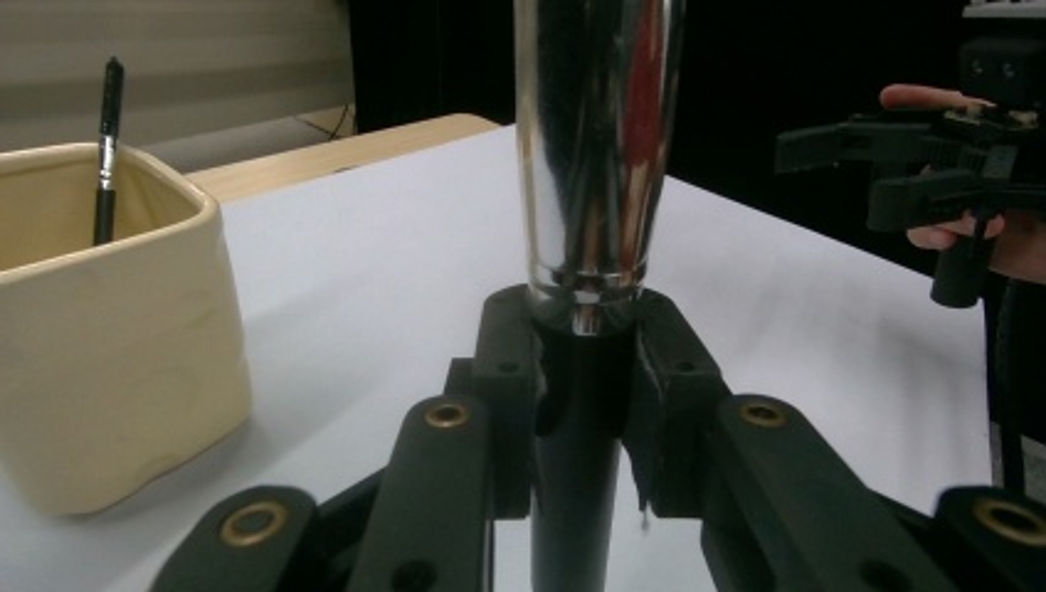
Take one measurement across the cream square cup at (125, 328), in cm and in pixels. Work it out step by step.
True size ≈ 13.3 cm
Endpoints: (125, 149), (125, 497)
Size in the image = 497 − 149 = 348 px
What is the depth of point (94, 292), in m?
0.156
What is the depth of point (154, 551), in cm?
19.3
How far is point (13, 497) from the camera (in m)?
0.200
